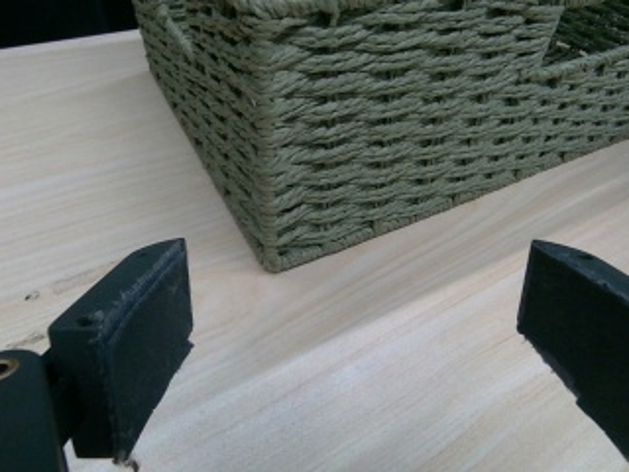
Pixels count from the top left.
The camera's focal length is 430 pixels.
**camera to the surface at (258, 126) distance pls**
0.163 m

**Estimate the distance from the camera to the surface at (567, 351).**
0.086 m

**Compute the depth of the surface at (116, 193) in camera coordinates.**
0.253 m

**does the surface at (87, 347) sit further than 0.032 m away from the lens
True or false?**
True

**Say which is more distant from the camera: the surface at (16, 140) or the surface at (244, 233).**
The surface at (16, 140)

